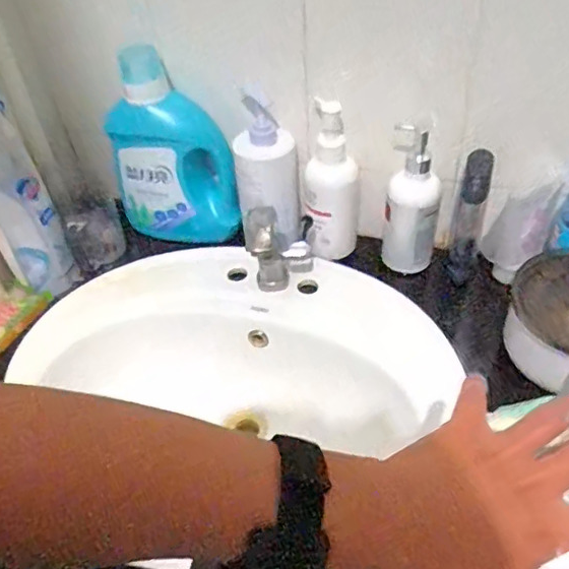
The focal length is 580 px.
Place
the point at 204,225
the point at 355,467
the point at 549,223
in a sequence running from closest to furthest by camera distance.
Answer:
the point at 355,467
the point at 549,223
the point at 204,225

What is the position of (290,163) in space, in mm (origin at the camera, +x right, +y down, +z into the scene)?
(7, -157, 756)

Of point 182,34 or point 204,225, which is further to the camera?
point 204,225

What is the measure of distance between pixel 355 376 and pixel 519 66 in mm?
403

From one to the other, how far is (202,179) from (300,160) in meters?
0.14

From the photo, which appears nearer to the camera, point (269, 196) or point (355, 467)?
point (355, 467)

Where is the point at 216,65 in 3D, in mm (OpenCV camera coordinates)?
(-87, -282, 756)

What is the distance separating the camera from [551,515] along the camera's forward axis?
0.973 feet

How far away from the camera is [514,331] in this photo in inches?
24.80

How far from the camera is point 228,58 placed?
74.9 centimetres

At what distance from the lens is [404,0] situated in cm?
63.7

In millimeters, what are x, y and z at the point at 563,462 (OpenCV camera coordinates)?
(151, 96, 312)

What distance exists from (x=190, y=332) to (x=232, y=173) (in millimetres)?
219

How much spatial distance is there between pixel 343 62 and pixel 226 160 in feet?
0.62

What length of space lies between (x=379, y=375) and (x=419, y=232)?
0.19 metres

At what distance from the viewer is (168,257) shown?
819 millimetres

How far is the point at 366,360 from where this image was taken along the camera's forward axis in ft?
2.41

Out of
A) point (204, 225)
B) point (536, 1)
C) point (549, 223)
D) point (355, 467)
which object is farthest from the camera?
point (204, 225)

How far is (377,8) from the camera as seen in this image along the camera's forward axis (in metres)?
0.66

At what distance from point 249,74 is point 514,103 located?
1.074 feet

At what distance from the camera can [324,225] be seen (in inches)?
30.82

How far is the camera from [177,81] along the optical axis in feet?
2.50

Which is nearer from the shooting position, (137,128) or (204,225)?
(137,128)
